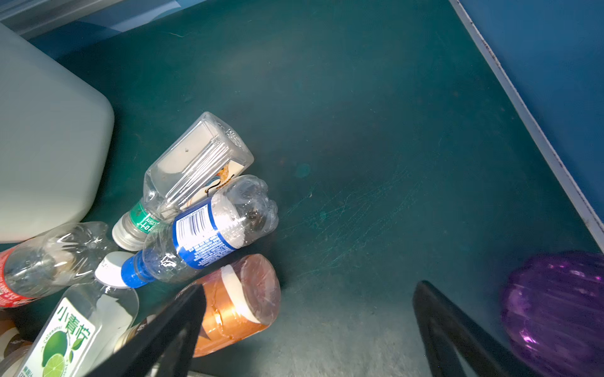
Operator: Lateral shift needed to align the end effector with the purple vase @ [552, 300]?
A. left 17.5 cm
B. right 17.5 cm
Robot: B. right 17.5 cm
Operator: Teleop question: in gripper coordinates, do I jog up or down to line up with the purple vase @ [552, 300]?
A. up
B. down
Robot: B. down
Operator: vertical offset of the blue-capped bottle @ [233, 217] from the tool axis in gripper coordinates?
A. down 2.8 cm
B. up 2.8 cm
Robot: A. down 2.8 cm
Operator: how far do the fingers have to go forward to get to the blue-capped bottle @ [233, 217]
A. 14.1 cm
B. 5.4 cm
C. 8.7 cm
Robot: C. 8.7 cm
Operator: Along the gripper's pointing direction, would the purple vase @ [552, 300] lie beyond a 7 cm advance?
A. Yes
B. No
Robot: B. No
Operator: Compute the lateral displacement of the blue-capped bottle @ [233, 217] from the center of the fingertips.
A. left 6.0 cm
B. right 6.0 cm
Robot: A. left 6.0 cm
